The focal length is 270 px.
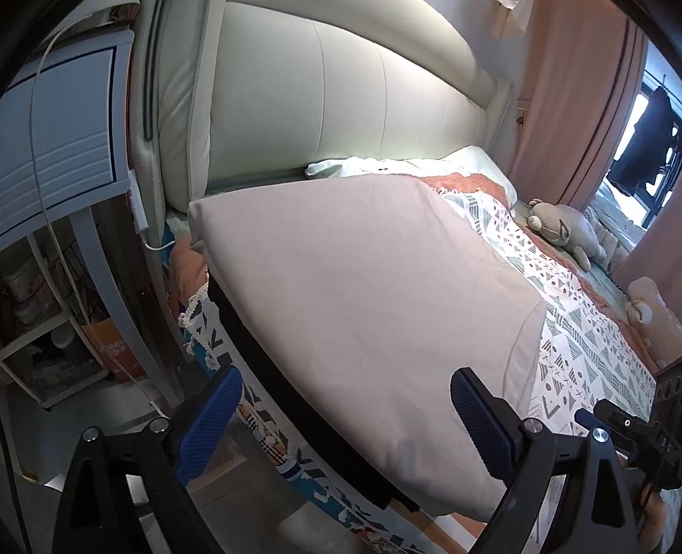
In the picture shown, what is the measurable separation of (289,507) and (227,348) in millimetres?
455

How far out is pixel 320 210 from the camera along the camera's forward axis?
0.757ft

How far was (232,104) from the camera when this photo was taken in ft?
1.228

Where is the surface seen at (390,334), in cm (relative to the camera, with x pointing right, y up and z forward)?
(3.0, -3.4, 16.0)

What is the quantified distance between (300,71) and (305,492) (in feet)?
2.232

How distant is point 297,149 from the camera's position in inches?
20.50

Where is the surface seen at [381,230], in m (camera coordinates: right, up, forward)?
(0.036, 0.042, 0.244)

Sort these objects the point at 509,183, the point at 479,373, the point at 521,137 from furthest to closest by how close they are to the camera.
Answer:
1. the point at 521,137
2. the point at 509,183
3. the point at 479,373

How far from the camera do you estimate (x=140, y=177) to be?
0.314 m

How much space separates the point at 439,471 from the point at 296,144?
56.5cm

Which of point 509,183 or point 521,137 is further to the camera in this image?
point 521,137

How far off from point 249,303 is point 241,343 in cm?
10.8

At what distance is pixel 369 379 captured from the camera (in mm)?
133

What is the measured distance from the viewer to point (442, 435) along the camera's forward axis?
0.111m

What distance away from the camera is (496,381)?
159 mm

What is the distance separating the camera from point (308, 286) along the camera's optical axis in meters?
0.169

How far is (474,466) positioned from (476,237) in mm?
292

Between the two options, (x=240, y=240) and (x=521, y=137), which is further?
(x=521, y=137)

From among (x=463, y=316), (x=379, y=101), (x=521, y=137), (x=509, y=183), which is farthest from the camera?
(x=521, y=137)

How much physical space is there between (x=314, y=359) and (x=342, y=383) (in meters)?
0.019

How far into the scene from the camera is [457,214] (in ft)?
1.184

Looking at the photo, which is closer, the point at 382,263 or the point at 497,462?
the point at 497,462

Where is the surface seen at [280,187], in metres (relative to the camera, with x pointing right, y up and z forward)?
(-0.054, 0.082, 0.235)
